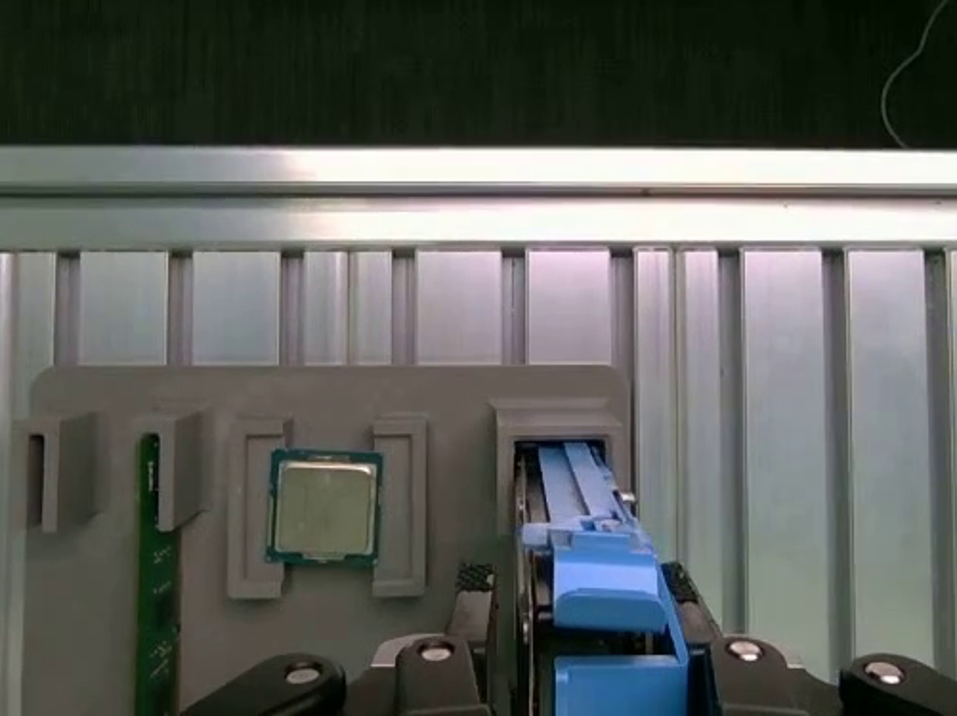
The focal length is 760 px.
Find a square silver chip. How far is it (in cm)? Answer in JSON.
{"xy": [323, 503], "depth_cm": 24.8}
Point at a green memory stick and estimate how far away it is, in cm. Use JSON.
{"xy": [153, 602], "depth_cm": 24.0}
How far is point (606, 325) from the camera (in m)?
0.28
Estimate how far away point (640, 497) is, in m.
0.27
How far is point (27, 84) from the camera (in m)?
1.06
